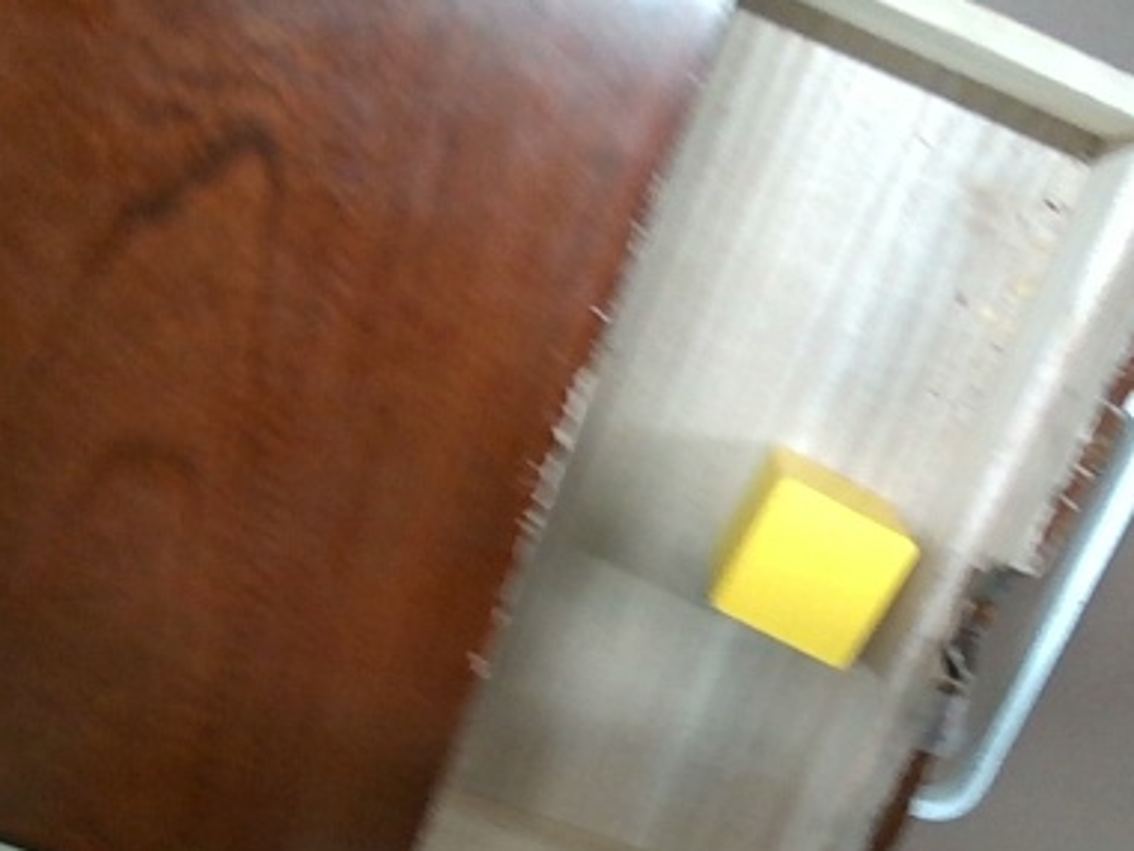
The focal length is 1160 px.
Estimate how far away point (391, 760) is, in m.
0.341
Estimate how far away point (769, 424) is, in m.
0.402
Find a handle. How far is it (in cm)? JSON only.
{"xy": [1064, 593], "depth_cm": 39.4}
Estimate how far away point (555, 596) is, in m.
0.421
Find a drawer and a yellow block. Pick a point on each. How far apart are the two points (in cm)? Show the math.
Drawer: at (927, 239), depth ≈ 38.3 cm
Yellow block: at (819, 551), depth ≈ 36.3 cm
Offset across the image ≈ 11.1 cm
Depth offset = 38.3 − 36.3 = 2.0 cm
Distance = √(offset across the image² + depth offset²) = √(11.1² + 2.0²) = 11.3 cm
